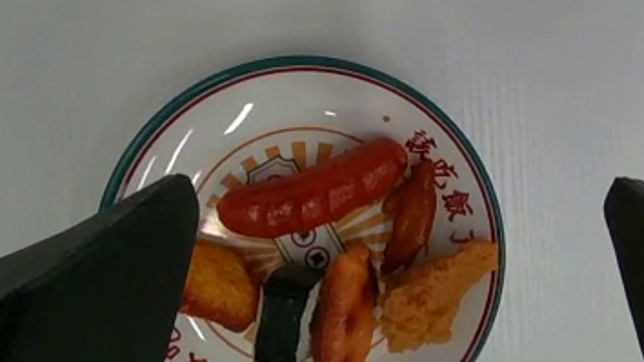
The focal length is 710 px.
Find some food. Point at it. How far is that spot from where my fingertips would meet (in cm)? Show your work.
Where the fingertips would meet: pixel (406, 195), depth ≈ 14.9 cm
Food: pixel (277, 206), depth ≈ 33.6 cm
Ahead = object depth − fingertip depth = 33.6 − 14.9 = 18.7 cm
Right of the fingertips ≈ -6.3 cm
Down from the fingertips ≈ 3.0 cm
Straight-line distance = √(ahead² + right² + down²) = √(18.7² + (-6.3)² + 3.0²) = 20.0 cm
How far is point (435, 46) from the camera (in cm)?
37.0
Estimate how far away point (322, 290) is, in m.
0.34
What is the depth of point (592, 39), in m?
0.38
